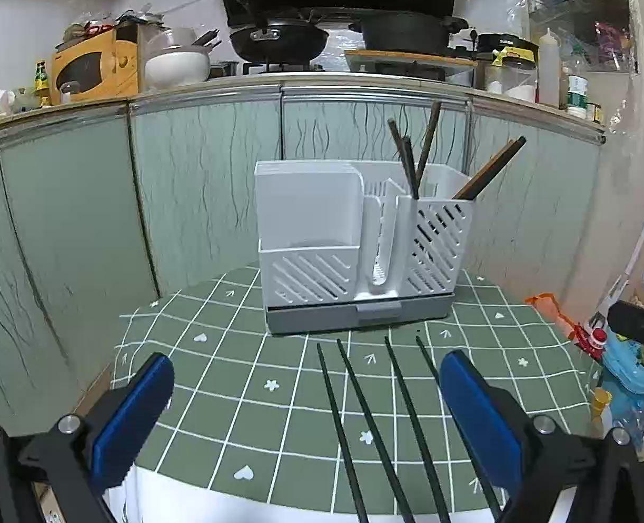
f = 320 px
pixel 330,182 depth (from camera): 31.8 cm
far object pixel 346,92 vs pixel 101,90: pixel 101,90
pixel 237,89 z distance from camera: 69.4 cm
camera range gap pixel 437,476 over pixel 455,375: 11.4 cm
